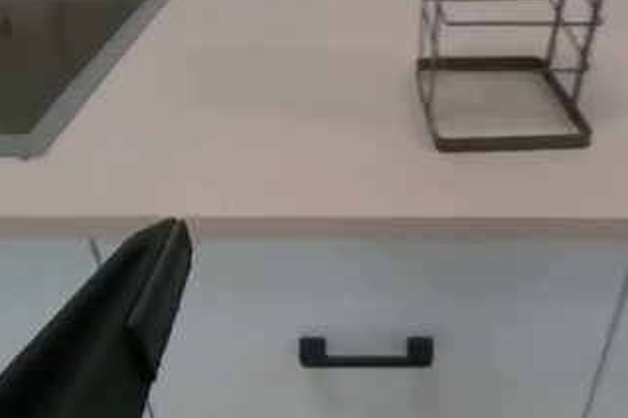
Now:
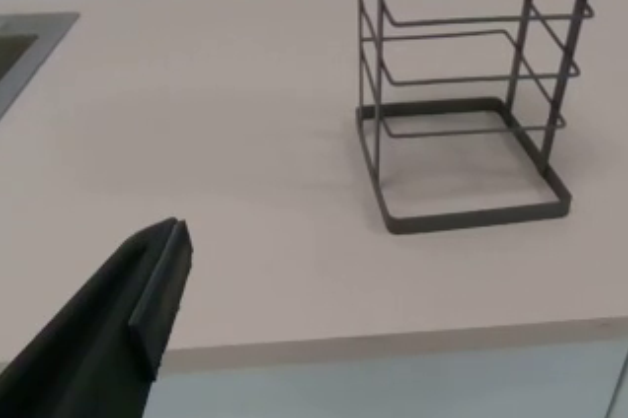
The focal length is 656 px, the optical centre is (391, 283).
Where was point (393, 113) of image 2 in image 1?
[448, 67]
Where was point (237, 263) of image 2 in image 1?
[312, 165]
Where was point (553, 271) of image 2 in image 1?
[571, 184]
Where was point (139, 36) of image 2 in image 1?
[232, 0]
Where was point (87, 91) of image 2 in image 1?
[190, 40]
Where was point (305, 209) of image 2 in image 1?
[368, 132]
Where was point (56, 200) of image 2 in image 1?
[167, 115]
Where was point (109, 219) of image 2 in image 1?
[210, 131]
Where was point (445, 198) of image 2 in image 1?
[486, 129]
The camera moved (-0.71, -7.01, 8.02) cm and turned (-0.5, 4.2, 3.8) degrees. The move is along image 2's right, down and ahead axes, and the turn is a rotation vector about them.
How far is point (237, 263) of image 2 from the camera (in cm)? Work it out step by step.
Match in image 1: (312, 165)
Lens distortion: small
Without the rotation = (312, 165) rotated by (0.5, -4.2, -3.8) degrees = (255, 165)
Shift in y = 165 − 263 = -98 px
Pixels from centre = 165 − 283 = -118 px
Depth = (focal length × move down − pixels from centre × move ahead) / shift = (656 × (-7.01) − (-118) × 8.02) / (-98) = (-4598.56 − (-946.36)) / (-98) = -3652.2 / (-98) = 37.3 cm
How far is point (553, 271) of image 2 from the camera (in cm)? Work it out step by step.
Match in image 1: (571, 184)
Lens distortion: small
Without the rotation = (571, 184) rotated by (0.5, -4.2, -3.8) degrees = (513, 170)
Shift in y = 170 − 271 = -101 px
Pixels from centre = 170 − 283 = -113 px
Depth = (focal length × move down − pixels from centre × move ahead) / shift = (656 × (-7.01) − (-113) × 8.02) / (-101) = (-4598.56 − (-906.26)) / (-101) = -3692.3 / (-101) = 36.6 cm
